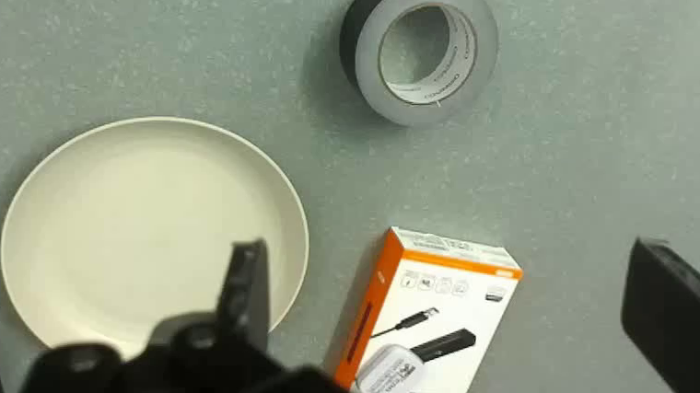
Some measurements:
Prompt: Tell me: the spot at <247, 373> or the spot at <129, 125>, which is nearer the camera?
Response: The spot at <247, 373> is nearer the lens.

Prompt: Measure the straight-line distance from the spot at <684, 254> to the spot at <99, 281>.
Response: Close to 60.4 cm.

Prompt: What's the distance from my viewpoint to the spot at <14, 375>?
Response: About 61.3 cm from the camera.

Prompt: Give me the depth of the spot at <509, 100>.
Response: Around 61.6 cm.

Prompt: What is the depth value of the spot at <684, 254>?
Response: 75.1 cm.

